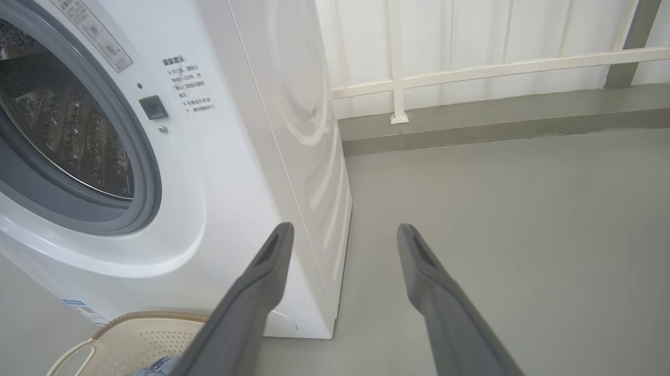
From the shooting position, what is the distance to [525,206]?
0.631 metres

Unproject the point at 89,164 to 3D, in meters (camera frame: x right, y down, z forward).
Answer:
(-0.437, -0.041, 0.452)

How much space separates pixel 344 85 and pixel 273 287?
0.985 m

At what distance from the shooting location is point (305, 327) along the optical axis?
435mm

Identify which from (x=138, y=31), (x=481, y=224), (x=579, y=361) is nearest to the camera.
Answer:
(x=138, y=31)

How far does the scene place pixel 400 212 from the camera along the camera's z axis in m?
0.711

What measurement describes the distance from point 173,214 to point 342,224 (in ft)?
1.197

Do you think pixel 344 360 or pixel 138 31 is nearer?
pixel 138 31

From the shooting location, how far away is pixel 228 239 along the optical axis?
322mm

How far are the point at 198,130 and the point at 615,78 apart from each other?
4.370 feet

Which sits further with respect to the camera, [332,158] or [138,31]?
[332,158]

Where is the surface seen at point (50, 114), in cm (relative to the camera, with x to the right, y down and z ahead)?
(-48.8, -12.7, 42.6)

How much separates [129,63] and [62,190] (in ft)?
1.058

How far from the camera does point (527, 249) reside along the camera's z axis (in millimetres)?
535

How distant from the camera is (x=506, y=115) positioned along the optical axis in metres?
0.897

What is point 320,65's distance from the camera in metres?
0.502

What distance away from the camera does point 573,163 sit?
28.30 inches

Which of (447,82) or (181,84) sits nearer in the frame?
(181,84)

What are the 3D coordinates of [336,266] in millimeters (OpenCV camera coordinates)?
(3, 157, 522)

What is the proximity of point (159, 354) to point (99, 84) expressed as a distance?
1.643 ft

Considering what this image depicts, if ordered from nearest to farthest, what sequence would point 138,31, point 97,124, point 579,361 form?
point 138,31 → point 579,361 → point 97,124

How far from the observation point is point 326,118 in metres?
0.517

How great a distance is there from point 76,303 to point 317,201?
546 mm
